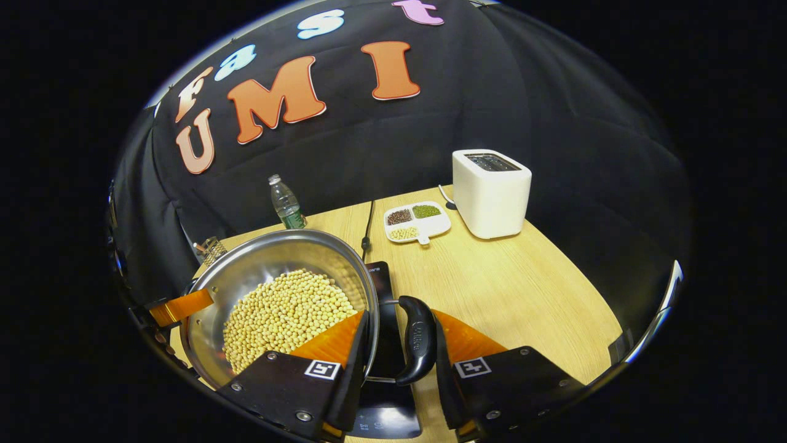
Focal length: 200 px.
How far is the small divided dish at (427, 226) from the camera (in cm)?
49.8
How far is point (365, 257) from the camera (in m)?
0.428
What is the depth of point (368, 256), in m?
0.425
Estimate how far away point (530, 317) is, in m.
0.219
